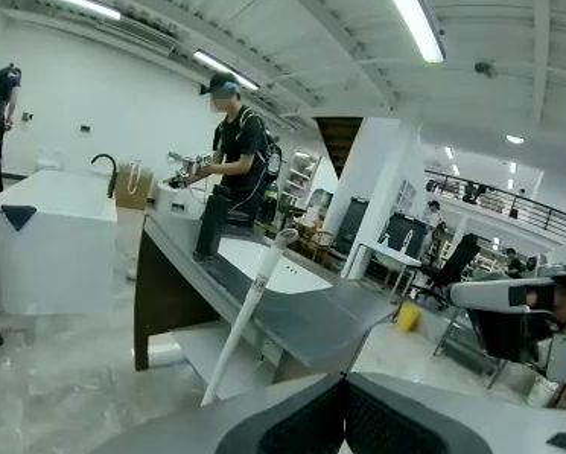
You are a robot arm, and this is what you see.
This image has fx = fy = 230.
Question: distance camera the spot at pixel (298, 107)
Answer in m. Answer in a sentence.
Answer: The camera is separated from the spot at pixel (298, 107) by 4.516 m.

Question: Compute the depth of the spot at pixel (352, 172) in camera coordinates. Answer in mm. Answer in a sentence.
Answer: Measured from the camera, the spot at pixel (352, 172) is 3621 mm away.

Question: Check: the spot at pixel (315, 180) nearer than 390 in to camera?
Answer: Yes.

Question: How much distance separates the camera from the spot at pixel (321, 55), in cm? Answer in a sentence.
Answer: Relative to the camera, the spot at pixel (321, 55) sits at a depth of 276.8 cm.

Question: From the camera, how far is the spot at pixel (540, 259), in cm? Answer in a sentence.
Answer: The spot at pixel (540, 259) is at a depth of 15.3 cm.

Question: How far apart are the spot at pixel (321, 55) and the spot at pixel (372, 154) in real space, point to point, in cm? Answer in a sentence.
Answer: The segment joining the spot at pixel (321, 55) and the spot at pixel (372, 154) has a length of 168.2 cm.

